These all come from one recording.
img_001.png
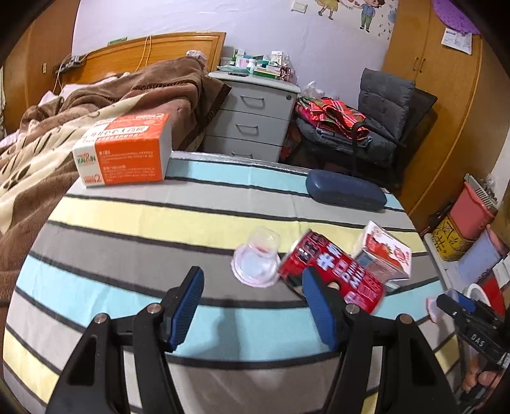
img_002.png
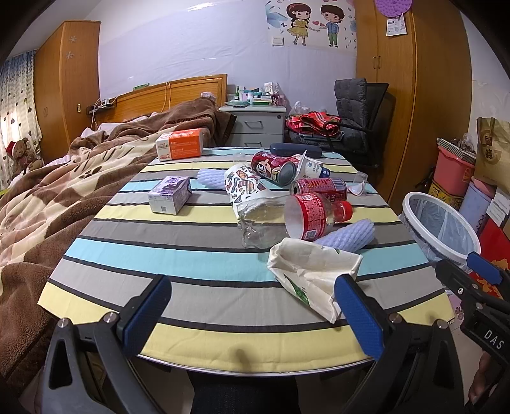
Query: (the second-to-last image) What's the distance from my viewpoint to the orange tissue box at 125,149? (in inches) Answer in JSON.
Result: {"answer_in": 7.0}
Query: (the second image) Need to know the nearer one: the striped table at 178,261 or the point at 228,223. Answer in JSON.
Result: {"answer": "striped table at 178,261"}
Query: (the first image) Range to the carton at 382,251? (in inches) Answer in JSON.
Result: {"answer_in": 6.7}
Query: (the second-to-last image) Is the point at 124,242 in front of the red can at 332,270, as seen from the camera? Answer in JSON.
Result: {"answer": false}
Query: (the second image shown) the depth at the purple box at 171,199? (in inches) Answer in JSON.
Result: {"answer_in": 11.0}
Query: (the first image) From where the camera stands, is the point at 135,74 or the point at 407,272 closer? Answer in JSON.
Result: {"answer": "point at 407,272"}
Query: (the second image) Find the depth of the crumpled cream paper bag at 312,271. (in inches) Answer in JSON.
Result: {"answer_in": 7.4}
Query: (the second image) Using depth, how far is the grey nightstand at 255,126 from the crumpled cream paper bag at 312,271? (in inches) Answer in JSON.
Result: {"answer_in": 41.6}
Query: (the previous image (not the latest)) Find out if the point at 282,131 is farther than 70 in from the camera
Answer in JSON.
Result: {"answer": false}
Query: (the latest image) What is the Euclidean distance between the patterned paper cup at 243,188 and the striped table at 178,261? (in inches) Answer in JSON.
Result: {"answer_in": 5.4}
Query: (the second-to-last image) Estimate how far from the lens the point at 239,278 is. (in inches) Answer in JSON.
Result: {"answer_in": 6.4}
